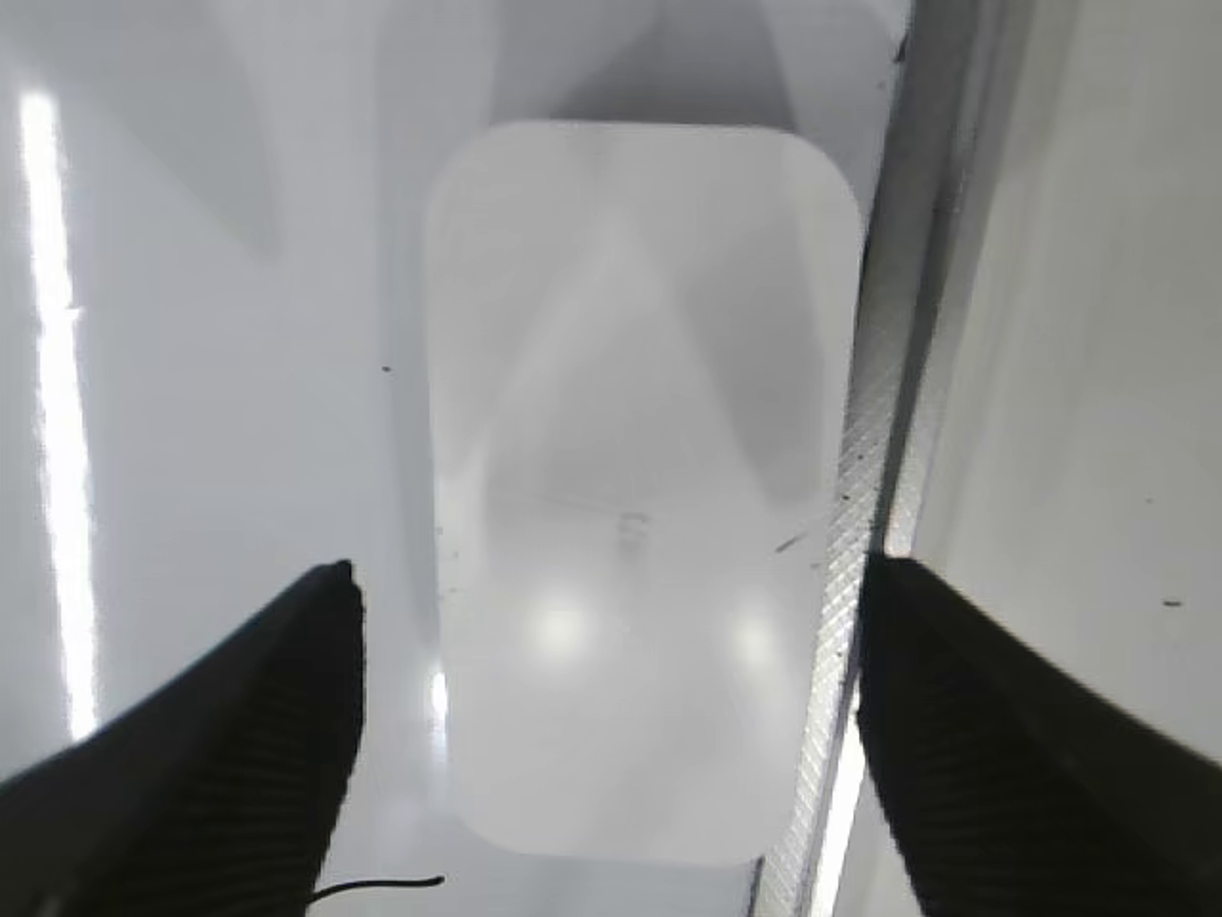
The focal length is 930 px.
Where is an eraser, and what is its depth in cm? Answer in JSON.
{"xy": [642, 478], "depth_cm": 13.6}
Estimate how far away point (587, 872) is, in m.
0.202
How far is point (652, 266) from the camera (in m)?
0.125
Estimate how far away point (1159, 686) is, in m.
0.184
